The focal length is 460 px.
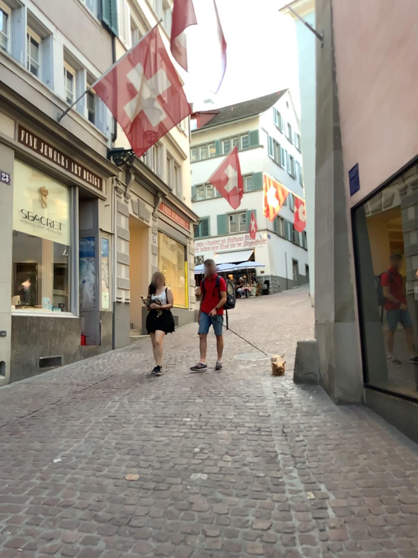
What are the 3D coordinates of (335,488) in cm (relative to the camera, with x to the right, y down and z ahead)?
(77, 131, 281)

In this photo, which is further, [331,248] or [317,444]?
[331,248]

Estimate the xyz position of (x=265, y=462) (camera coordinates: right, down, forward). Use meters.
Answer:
(0.40, 1.32, 3.22)

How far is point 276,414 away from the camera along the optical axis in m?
4.31

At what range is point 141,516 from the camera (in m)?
2.51

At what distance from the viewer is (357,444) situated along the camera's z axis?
347 centimetres

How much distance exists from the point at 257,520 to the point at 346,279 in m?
2.89

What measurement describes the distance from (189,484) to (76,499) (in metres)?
0.69

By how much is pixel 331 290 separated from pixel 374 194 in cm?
112

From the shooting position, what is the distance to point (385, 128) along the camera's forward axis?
12.6ft

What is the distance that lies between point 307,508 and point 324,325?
2548 mm

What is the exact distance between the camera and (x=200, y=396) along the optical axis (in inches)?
197

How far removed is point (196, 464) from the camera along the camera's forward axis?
3.20 meters

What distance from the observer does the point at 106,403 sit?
4785mm

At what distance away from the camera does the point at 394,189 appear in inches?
160

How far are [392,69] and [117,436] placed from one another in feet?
12.1

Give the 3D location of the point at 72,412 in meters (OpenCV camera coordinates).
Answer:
(-1.33, 1.36, 4.51)

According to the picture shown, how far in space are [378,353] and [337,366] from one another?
1.43 feet

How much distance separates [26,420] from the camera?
430 cm
